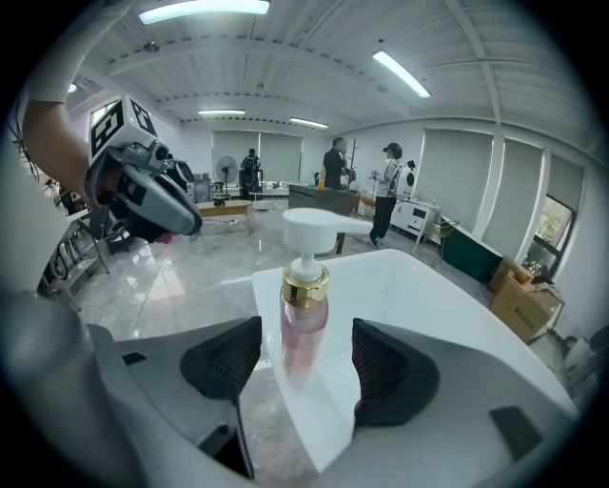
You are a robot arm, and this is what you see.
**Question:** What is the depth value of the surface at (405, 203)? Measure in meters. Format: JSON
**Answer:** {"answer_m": 2.66}

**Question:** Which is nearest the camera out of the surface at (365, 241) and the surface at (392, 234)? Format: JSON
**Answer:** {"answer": "surface at (365, 241)"}

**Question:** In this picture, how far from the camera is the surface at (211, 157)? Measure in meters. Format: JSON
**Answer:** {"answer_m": 3.94}

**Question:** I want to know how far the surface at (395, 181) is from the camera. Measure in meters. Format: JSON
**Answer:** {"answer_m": 1.61}

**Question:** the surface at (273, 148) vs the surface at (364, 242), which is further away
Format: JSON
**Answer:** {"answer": "surface at (273, 148)"}

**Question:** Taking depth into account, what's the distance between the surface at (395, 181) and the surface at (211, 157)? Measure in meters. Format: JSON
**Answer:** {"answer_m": 5.37}

